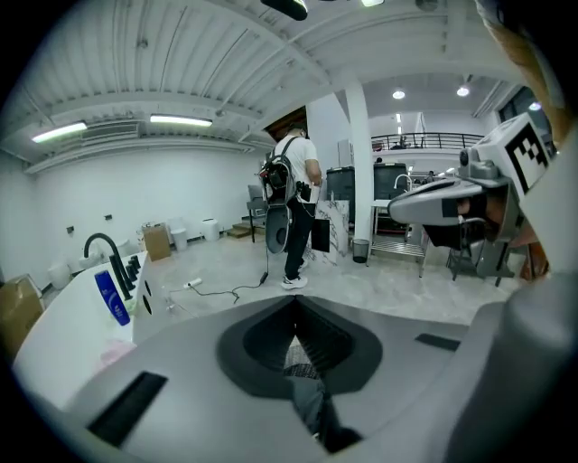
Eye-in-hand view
ok so the spot at (209, 198) and the spot at (325, 295), which one is further away from the camera in this shot
Answer in a sentence.

My answer is the spot at (209, 198).

Let me check the distance from the spot at (282, 126) to the spot at (386, 165). Tell me briefly.

~250 centimeters

What's the depth of the spot at (282, 126) in this frame? Tell me briefly.

Approximately 277 centimeters.

Find the depth of the spot at (323, 177). Answer in a sentence.

I'd say 249 centimeters.

Distance of the spot at (386, 165) from the lens? Answer in a sentence.

I'd estimate 157 centimeters.

Quick one: depth of the spot at (235, 216)? Answer in a sentence.

It's roughly 402 centimeters from the lens.

Length of the straight line joining the spot at (209, 198) and the spot at (325, 295)? Tell me briefly.

367 centimeters or so.

The spot at (365, 280) is how far from the camera? Tell me briefly.

Somewhere near 130 centimeters.

